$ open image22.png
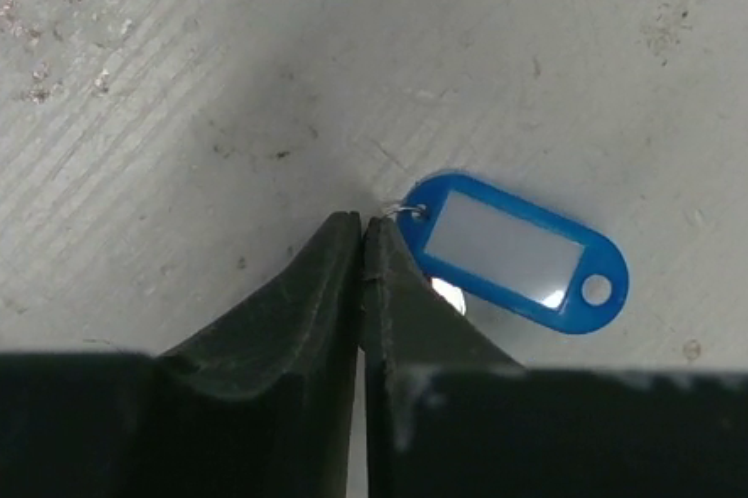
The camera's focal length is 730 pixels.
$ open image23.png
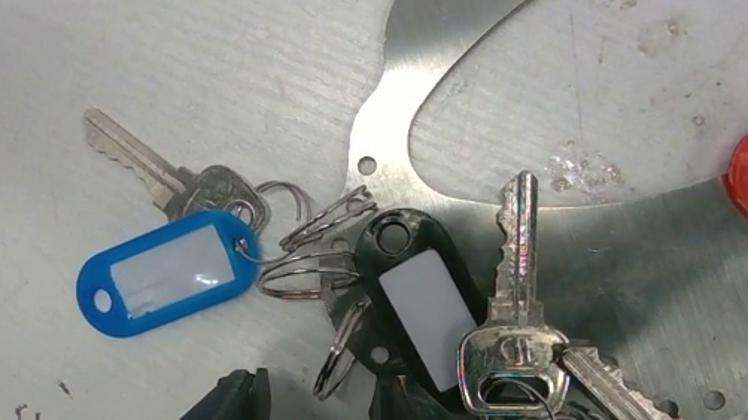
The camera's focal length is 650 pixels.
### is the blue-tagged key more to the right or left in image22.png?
right

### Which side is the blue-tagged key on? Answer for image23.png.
left

